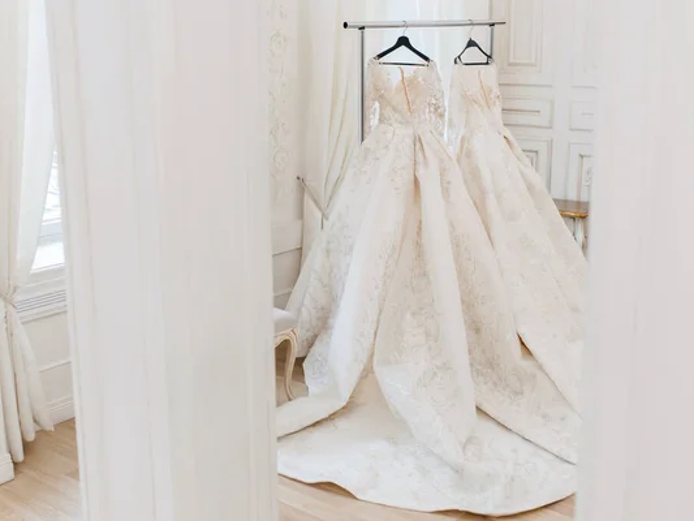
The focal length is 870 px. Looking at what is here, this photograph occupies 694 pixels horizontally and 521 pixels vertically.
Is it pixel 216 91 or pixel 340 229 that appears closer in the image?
pixel 216 91

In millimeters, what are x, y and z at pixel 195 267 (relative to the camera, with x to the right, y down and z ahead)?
(-259, 12, 1491)

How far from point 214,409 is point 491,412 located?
1.70 metres

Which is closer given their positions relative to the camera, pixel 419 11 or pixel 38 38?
pixel 38 38

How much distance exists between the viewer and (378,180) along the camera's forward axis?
332 centimetres

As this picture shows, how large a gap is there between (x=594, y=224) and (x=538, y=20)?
4.05 metres

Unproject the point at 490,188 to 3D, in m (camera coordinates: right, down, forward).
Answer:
(0.57, -0.29, 3.46)

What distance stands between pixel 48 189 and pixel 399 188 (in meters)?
1.38

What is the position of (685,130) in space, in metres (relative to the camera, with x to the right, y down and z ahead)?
(0.32, -0.12, 0.83)

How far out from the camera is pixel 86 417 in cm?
164

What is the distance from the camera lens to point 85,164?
152 cm

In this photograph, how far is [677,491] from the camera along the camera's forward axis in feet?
2.95

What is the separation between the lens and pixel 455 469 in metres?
2.73

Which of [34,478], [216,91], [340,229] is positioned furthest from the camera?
[340,229]

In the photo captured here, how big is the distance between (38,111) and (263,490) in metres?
1.91

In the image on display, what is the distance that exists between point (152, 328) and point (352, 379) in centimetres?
172

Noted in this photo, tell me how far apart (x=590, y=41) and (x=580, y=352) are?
1.98 m

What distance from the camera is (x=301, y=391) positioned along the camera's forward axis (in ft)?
11.4

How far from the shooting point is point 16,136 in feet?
9.39

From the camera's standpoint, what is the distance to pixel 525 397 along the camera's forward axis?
3084mm

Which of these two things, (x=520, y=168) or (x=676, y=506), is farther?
(x=520, y=168)

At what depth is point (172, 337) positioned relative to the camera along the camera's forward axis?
1485mm

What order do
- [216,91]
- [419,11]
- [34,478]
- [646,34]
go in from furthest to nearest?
[419,11], [34,478], [216,91], [646,34]
